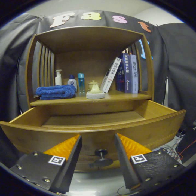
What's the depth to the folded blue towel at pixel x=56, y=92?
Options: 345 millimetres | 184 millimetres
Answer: 345 millimetres
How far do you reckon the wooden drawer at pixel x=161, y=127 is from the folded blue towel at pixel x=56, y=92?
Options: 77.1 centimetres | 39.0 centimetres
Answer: 39.0 centimetres
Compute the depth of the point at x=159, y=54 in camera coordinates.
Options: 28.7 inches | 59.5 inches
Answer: 28.7 inches
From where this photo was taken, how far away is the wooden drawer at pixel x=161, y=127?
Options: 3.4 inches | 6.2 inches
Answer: 6.2 inches
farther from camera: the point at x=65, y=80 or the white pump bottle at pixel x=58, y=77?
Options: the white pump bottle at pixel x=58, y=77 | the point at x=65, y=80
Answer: the point at x=65, y=80
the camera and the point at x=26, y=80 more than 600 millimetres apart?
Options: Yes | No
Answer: No
